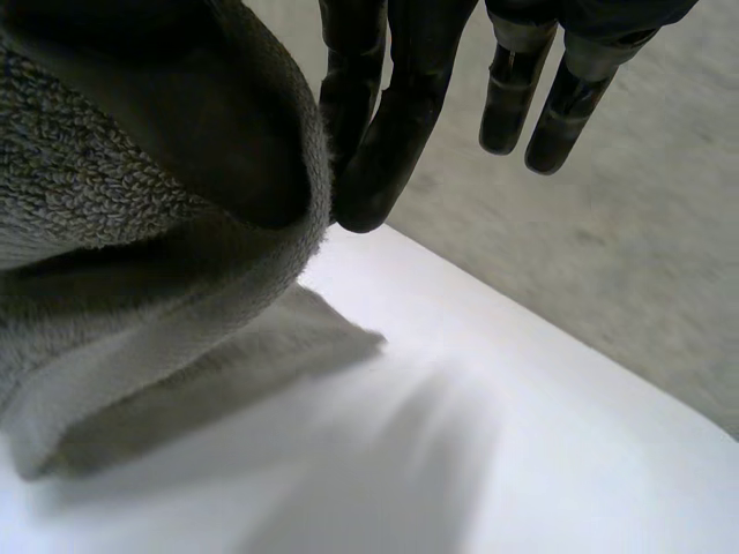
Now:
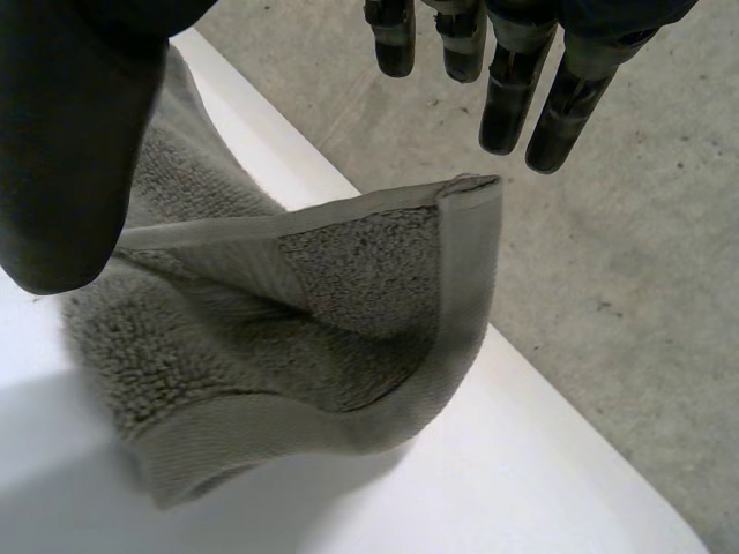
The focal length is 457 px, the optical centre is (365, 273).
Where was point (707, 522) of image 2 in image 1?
[736, 420]
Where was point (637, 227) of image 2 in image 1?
[597, 154]
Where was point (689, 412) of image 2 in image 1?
[692, 318]
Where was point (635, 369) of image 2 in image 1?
[630, 290]
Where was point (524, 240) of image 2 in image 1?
[494, 195]
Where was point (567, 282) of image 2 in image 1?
[544, 224]
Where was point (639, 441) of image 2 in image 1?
[652, 358]
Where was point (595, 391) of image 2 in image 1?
[598, 321]
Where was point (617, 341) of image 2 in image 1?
[606, 267]
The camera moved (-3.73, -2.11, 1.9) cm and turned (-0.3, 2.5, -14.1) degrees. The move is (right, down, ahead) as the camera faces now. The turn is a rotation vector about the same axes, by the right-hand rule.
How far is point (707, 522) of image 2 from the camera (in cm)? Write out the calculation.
In image 1: (736, 420)
Lens distortion: small
Without the rotation = (736, 420) rotated by (0.3, -2.5, 14.1) degrees = (659, 493)
Parallax in x = 659 − 707 = -48 px
Pixels from centre = 659 − 365 = 294 px
Depth = (focal length × move right − pixels from centre × move ahead) / parallax = (457 × (-3.73) − 294 × 1.9) / (-48) = (-1704.61 − 558.6) / (-48) = -2263.21 / (-48) = 47.2 cm
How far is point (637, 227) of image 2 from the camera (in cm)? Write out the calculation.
In image 1: (597, 154)
Lens distortion: small
Without the rotation = (597, 154) rotated by (0.3, -2.5, 14.1) degrees = (594, 211)
Parallax in x = 594 − 637 = -43 px
Pixels from centre = 594 − 365 = 229 px
Depth = (focal length × move right − pixels from centre × move ahead) / parallax = (457 × (-3.73) − 229 × 1.9) / (-43) = (-1704.61 − 435.1) / (-43) = -2139.71 / (-43) = 49.8 cm
